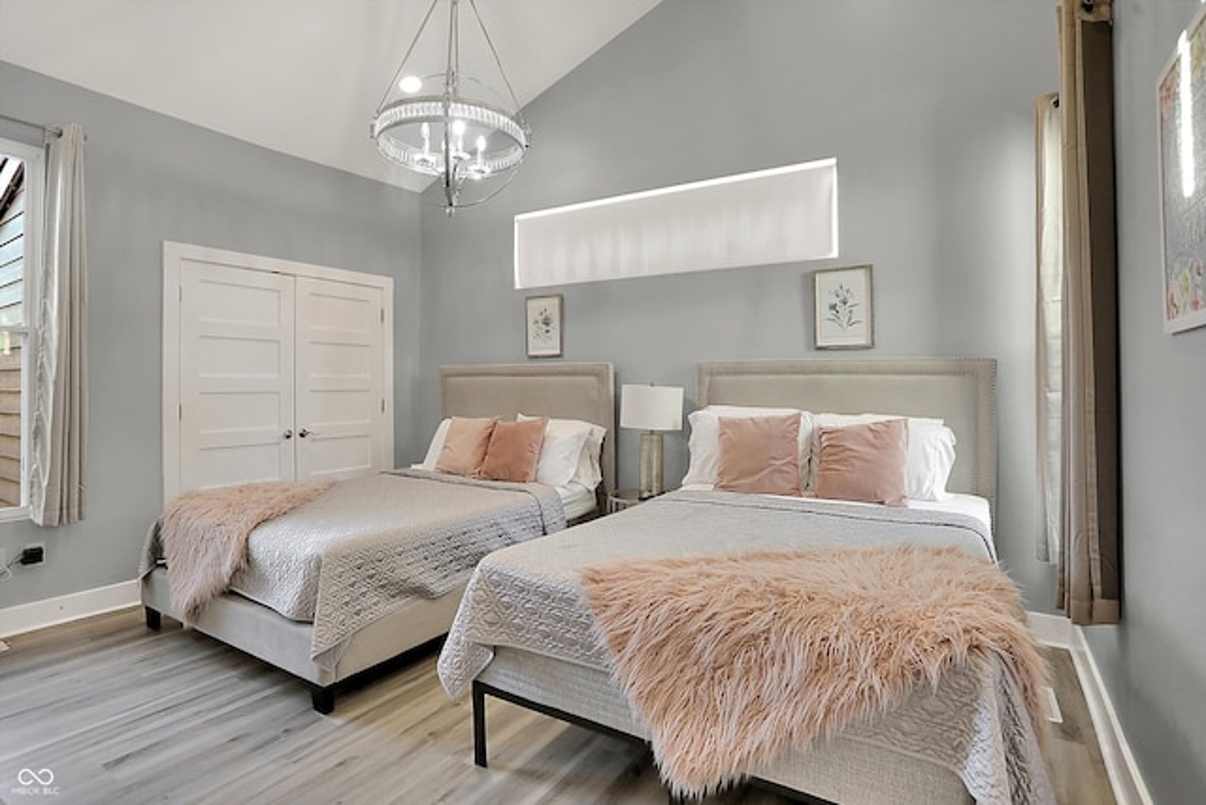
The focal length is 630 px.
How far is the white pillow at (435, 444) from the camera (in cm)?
428.1
